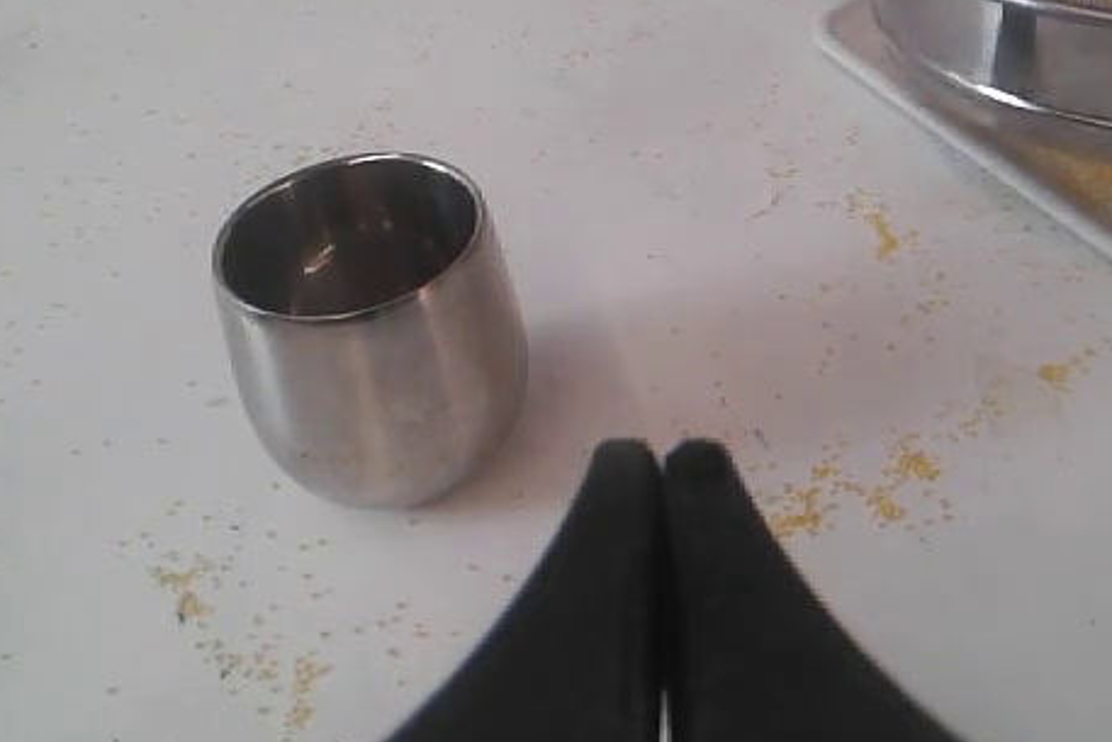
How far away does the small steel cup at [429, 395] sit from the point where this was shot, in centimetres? Approximately 28.1 centimetres.
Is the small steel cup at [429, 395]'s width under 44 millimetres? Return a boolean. False
